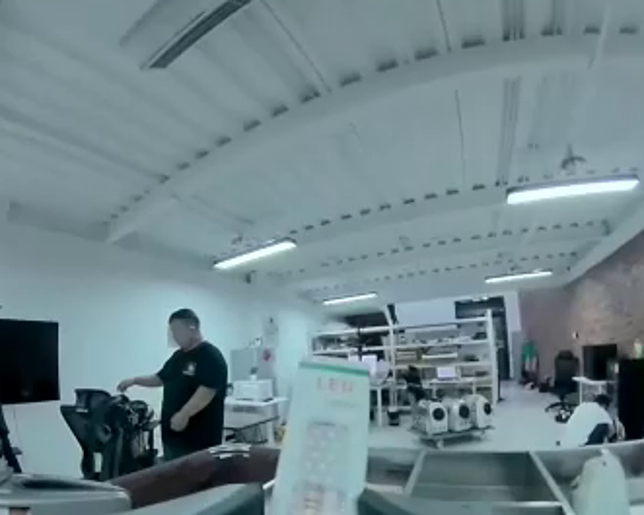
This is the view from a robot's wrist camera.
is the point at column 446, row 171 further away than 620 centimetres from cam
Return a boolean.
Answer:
false
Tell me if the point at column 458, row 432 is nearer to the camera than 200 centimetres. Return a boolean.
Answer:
false
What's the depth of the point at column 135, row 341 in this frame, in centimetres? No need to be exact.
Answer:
About 304 centimetres from the camera.
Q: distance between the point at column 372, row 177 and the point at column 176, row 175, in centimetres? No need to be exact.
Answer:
The distance is about 176 centimetres.
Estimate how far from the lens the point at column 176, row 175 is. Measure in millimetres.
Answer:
Close to 2473 millimetres.
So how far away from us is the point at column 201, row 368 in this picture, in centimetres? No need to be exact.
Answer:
Maybe 159 centimetres.
